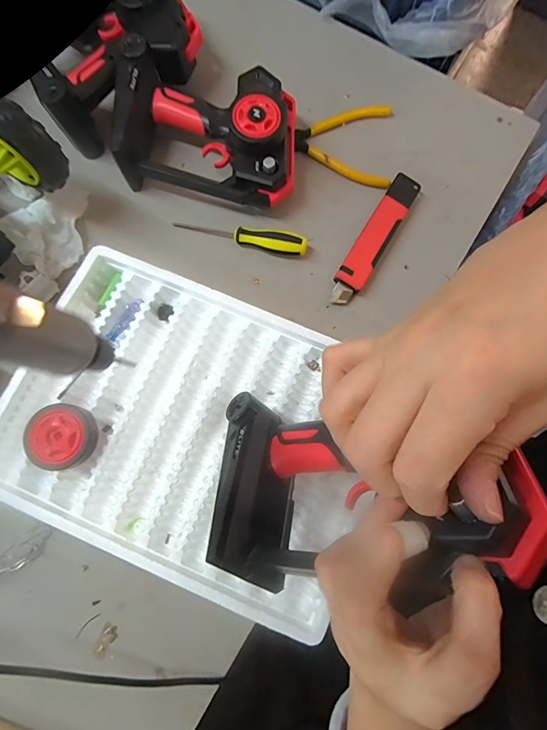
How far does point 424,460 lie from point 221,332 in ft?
0.979

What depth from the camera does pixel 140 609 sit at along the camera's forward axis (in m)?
0.352

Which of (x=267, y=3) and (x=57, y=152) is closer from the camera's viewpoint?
(x=57, y=152)

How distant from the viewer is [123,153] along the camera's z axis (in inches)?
15.67

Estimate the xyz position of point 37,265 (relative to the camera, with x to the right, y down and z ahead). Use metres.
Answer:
(-0.258, -0.109, 0.415)

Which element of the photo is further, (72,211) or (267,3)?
(267,3)

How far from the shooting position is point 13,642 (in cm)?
34.4

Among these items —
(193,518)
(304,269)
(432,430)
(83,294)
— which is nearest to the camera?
(432,430)

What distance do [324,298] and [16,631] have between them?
0.436 meters

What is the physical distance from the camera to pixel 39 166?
0.348 m

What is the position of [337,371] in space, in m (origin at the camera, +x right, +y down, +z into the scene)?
(0.030, 0.003, 0.179)

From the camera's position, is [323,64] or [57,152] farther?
[323,64]

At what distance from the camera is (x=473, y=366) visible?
0.424 feet

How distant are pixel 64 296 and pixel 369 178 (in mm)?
362

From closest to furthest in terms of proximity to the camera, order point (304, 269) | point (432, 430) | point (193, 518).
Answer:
1. point (432, 430)
2. point (193, 518)
3. point (304, 269)

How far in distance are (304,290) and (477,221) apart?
8.69 inches

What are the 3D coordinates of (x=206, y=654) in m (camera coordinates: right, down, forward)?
(-0.061, 0.262, 0.343)

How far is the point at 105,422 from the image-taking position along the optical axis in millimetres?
375

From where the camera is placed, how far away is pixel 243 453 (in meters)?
0.286

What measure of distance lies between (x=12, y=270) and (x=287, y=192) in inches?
12.06

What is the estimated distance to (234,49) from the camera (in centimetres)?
49.5

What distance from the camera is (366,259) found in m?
0.410

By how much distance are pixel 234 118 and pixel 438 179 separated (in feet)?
0.820
